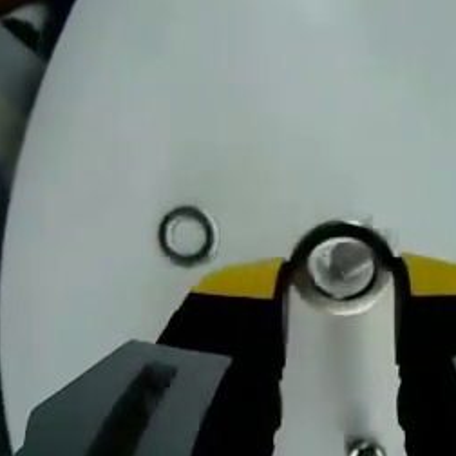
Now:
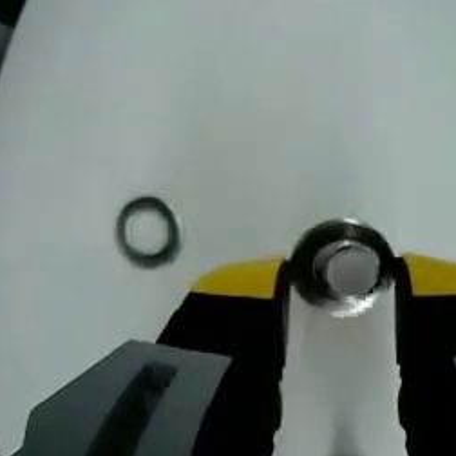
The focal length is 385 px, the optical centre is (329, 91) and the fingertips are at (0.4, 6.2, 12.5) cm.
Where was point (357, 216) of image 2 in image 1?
[360, 219]
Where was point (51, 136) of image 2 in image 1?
[90, 153]
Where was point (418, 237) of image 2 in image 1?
[416, 239]
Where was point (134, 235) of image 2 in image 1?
[174, 239]
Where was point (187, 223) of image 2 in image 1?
[222, 228]
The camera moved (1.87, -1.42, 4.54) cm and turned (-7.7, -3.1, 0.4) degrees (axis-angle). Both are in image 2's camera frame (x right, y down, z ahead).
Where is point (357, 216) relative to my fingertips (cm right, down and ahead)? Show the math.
Match in image 1: (360, 219)
Lens distortion: small
With the camera's turn undone = (360, 219) rotated by (7.7, 3.1, -0.4) degrees = (380, 164)
Shift in y = 164 − 216 = -52 px
Pixels from centre = 164 − 91 = 73 px
Depth = (focal length × move down − pixels from centre × move ahead) / shift = (385 × (-1.42) − 73 × 4.54) / (-52) = (-546.7 − 331.42) / (-52) = -878.12 / (-52) = 16.9 cm
Right of the camera ≈ 1.3 cm
Down from the camera ≈ 5.7 cm
From the fingertips = (right, down, depth) − fingertips = (1.3, 5.7, 16.9) − (0.4, 6.2, 12.5) = (0.9, -0.5, 4.4) cm
If I closed now, would that point be between the fingertips? no
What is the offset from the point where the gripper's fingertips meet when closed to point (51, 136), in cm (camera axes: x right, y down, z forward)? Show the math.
Match in image 1: (90, 153)
Lens distortion: too large to triangulate
Depth ≈ 18.1 cm
Right of the camera ≈ -16.2 cm
Down from the camera ≈ 2.6 cm
From the fingertips = (right, down, depth) − fingertips = (-16.2, 2.6, 18.1) − (0.4, 6.2, 12.5) = (-16.6, -3.6, 5.6) cm
If I closed now, would that point be between the fingertips? no
